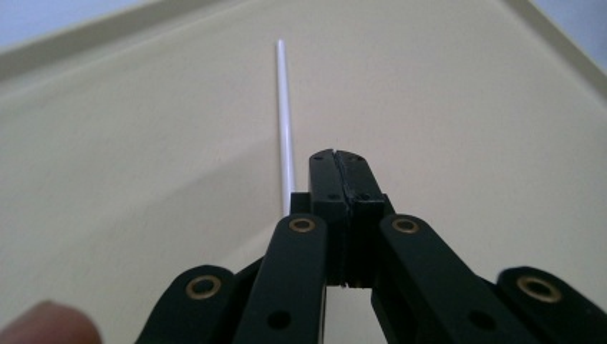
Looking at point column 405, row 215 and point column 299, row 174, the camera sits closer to point column 405, row 215.
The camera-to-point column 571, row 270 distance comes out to 16.3 centimeters.
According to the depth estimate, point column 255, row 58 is 15.3 centimeters from the camera.
